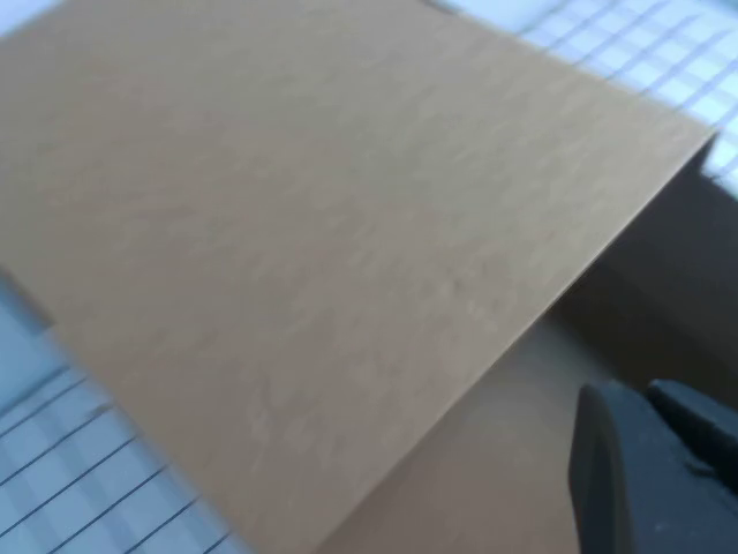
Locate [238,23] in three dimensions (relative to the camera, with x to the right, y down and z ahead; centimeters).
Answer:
(-6.9, -14.5, 38.9)

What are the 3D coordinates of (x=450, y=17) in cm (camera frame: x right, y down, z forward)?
(4.7, -14.4, 37.7)

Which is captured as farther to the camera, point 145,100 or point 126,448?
point 126,448

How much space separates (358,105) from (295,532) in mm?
206

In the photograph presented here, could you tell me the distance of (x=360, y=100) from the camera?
1.140 feet

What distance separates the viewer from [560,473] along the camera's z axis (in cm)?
45.9

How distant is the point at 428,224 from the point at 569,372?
24.2cm

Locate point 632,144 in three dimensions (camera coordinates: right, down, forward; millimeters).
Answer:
(120, -63, 312)

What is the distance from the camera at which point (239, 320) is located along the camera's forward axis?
0.281 metres

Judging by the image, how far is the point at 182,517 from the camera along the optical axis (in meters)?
0.530

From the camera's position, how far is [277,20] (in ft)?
1.272

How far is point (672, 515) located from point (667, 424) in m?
0.027

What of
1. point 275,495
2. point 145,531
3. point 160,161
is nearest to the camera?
point 275,495

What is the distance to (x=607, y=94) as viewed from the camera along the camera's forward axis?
13.17 inches

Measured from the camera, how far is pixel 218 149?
0.337 m

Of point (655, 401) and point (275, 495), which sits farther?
point (275, 495)

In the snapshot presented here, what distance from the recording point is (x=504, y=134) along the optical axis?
0.326 metres

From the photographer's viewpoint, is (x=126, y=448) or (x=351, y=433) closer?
(x=351, y=433)

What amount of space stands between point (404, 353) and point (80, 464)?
399 mm

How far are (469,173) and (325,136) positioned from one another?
0.238 feet

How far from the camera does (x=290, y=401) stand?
259mm

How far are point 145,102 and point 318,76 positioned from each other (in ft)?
0.294

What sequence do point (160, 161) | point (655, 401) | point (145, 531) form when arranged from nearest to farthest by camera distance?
point (655, 401) → point (160, 161) → point (145, 531)
